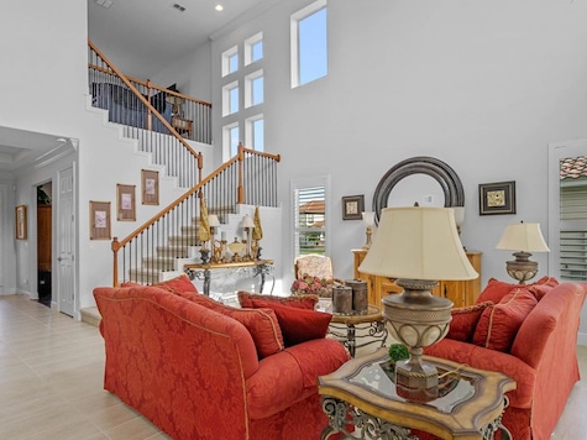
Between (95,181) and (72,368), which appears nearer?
(72,368)

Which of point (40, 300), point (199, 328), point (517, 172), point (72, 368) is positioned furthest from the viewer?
point (40, 300)

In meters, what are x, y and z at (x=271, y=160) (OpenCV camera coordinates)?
(-0.44, -1.17, 7.87)

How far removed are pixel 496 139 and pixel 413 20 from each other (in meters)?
2.27

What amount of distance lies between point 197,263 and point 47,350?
2302 mm

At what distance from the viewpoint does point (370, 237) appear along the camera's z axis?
5.94m

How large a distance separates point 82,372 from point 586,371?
188 inches

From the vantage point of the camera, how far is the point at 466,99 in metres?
5.46

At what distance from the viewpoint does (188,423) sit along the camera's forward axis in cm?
240

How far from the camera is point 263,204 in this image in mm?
7770

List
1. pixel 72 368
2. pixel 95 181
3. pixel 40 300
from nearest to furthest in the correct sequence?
pixel 72 368
pixel 95 181
pixel 40 300

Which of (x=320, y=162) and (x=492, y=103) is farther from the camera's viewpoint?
(x=320, y=162)

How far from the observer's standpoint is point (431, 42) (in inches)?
229

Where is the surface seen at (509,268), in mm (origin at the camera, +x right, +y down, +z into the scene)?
(2165, 493, 3974)

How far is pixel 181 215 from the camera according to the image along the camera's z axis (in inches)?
295

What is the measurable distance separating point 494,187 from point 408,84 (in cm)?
203

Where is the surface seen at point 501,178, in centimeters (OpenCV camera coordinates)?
(265, -52, 512)

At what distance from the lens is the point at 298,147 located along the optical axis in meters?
7.51

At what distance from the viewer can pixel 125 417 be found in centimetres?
287

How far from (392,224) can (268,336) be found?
98 centimetres

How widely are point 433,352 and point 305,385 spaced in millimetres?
826

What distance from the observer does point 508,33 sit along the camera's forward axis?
16.9ft

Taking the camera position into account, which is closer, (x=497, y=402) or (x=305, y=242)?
(x=497, y=402)
